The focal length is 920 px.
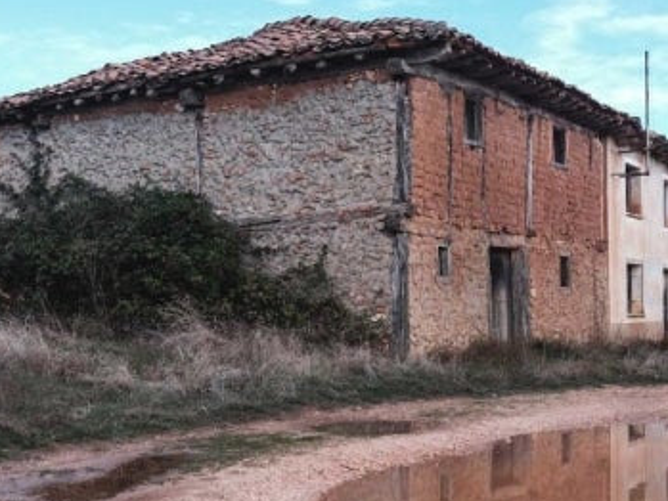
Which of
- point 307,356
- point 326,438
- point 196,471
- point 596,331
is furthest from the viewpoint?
point 596,331

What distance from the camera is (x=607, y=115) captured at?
19.4 metres

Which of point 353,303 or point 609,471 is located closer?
point 609,471

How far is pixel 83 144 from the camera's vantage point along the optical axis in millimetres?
17687

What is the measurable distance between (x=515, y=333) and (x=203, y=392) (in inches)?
330

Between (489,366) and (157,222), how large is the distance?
588 centimetres

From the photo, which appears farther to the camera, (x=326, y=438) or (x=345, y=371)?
(x=345, y=371)

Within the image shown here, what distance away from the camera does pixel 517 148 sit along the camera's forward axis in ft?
56.6

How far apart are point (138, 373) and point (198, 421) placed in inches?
85.5

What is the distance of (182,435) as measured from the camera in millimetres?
8655

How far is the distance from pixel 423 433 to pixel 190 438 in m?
2.27

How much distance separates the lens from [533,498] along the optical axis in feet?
21.3

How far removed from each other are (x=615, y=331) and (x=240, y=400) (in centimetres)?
1310

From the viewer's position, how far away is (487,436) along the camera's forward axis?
29.0ft

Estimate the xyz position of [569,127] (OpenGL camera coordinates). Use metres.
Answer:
(4.88, 2.56, -19.28)

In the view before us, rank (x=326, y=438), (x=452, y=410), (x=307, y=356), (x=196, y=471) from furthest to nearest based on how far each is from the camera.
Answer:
(x=307, y=356), (x=452, y=410), (x=326, y=438), (x=196, y=471)

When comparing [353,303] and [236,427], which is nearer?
[236,427]

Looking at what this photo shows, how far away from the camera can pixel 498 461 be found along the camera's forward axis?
773cm

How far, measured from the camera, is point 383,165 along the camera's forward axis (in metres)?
14.5

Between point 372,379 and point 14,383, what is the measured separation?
4.65 meters

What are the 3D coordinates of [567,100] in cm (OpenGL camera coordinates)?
(448, 288, -1783)

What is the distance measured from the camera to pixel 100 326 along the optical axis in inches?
545

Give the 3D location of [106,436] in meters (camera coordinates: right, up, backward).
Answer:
(-2.11, -1.73, -8.37)
